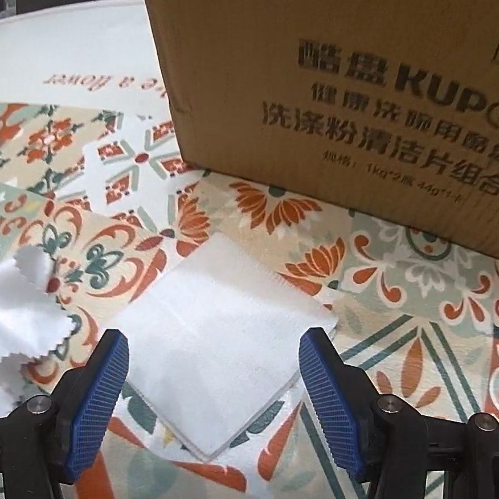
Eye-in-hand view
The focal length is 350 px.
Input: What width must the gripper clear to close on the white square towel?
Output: 8.1 cm
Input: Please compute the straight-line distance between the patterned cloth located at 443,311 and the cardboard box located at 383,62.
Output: 11.8 cm
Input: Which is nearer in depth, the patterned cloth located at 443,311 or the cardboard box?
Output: the cardboard box
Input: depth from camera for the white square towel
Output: 14.9 cm
